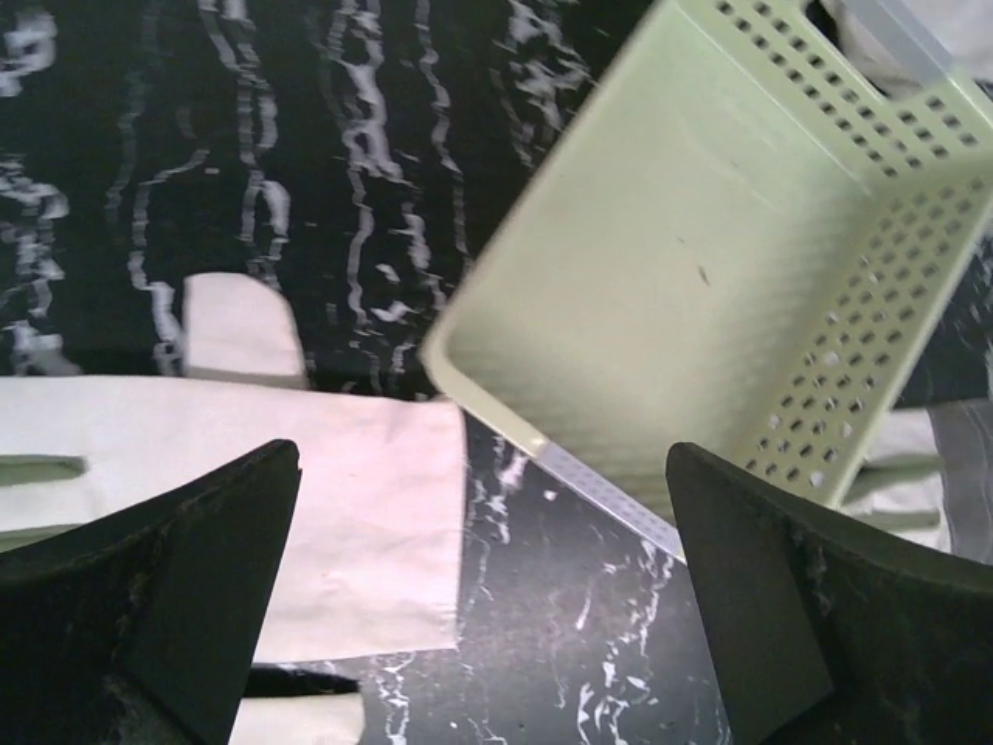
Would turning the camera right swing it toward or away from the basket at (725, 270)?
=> toward
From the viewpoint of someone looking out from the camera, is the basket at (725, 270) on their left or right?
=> right
